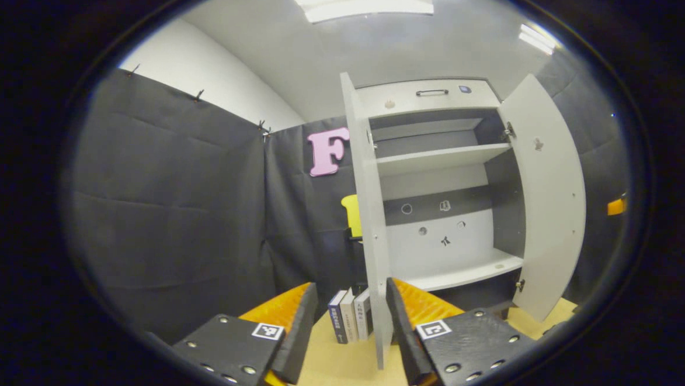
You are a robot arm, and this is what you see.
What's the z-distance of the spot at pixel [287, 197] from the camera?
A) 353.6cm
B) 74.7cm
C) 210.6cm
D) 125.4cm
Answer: D) 125.4cm
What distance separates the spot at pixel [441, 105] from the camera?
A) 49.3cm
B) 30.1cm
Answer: A) 49.3cm
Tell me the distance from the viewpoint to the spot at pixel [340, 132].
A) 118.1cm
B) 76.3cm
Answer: A) 118.1cm
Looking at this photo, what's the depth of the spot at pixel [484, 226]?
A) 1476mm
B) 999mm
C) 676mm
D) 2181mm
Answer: C) 676mm
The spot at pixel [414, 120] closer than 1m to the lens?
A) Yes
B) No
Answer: A) Yes
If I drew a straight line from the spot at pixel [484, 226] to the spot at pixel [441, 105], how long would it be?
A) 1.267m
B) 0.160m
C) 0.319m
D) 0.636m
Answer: D) 0.636m
